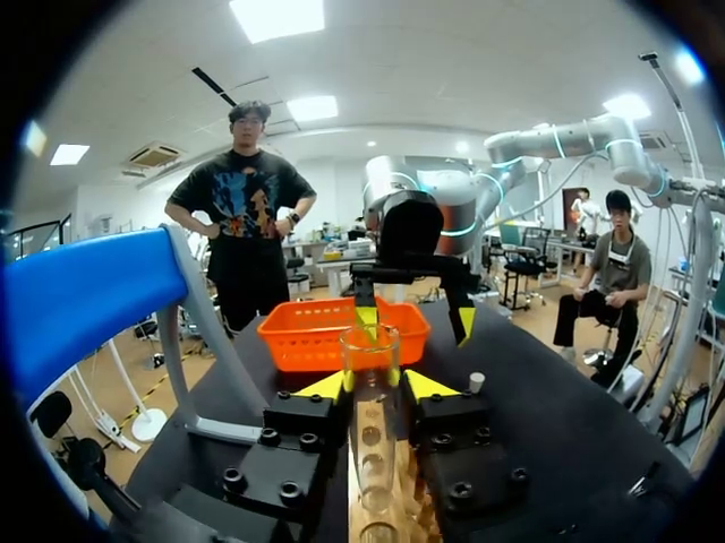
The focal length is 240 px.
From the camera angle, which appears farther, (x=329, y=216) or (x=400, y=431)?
(x=329, y=216)

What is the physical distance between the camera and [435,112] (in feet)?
9.151

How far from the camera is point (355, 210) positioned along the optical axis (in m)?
4.908

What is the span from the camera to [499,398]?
11.39 inches

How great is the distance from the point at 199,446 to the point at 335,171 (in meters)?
5.229

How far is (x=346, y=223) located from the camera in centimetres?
492.8

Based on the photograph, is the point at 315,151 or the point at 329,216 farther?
the point at 329,216

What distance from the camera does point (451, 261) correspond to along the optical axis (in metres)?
0.283

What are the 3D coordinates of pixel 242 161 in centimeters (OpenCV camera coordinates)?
(-53.4, -49.9, 78.4)

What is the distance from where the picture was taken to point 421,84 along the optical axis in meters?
2.009

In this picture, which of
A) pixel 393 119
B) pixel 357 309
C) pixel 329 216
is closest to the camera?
pixel 357 309

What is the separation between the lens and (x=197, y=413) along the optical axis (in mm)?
259

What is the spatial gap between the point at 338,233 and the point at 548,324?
3.432m

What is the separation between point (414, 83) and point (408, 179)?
105.33 inches

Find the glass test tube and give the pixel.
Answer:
[373,424]

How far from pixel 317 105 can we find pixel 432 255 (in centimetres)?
306.9

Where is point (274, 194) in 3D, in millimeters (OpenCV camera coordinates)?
(-415, -374, 899)

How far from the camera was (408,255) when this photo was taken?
0.926ft
